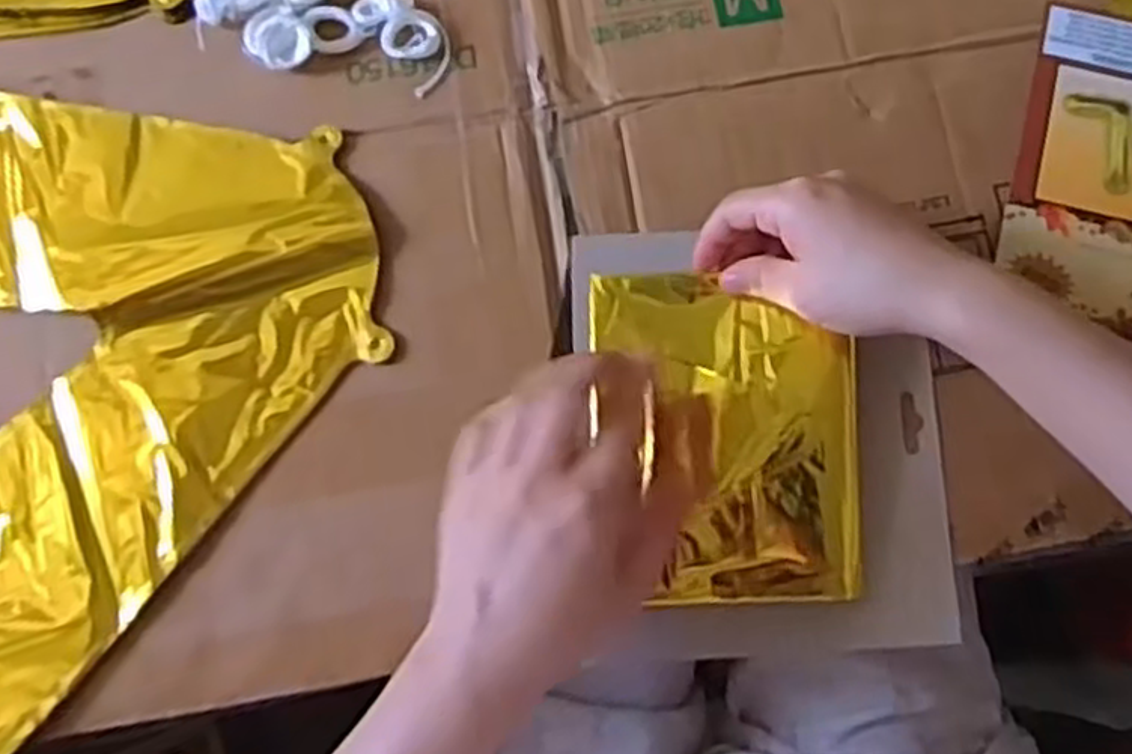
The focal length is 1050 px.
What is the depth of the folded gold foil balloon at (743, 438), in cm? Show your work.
Endpoints: (694, 273), (694, 607)
Actual size ~ 14.9 cm
Size in pixels = 607 - 273 = 334 px
Distance from the camera = focal length * actual size / size in pixels = 1050 * 14.9 / 334 = 46.8 cm
